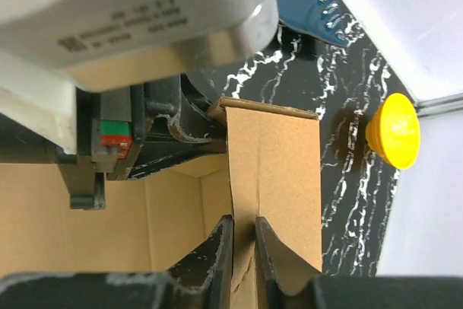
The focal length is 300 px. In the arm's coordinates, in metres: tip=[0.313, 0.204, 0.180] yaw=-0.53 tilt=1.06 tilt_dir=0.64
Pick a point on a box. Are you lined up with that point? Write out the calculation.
Box: pixel (156, 217)
Where the gripper would land if lowered straight down: (242, 223)
Gap right in the picture ≈ 0.011 m (measured in the arm's xy plane; from this camera angle, the point appears left of the landing spot)
Gap up in the picture ≈ -0.003 m
Picture right, in the arm's axes = (cos(yaw), sin(yaw)) = (cos(-0.53), sin(-0.53)) = (0.863, -0.506)
Picture up, in the arm's axes = (-sin(yaw), cos(yaw)) = (0.506, 0.863)
Move = gap right × picture right + gap up × picture up = 0.011 × (0.863, -0.506) + (-0.003) × (0.506, 0.863) = (0.008, -0.008) m
Target = tip + move = (0.313, 0.204) + (0.008, -0.008) = (0.321, 0.196) m
Length of the move = √(0.008² + (-0.008)²) = 0.011 m
Lined up (within 0.02 m)? 0.011 < 0.02, so yes
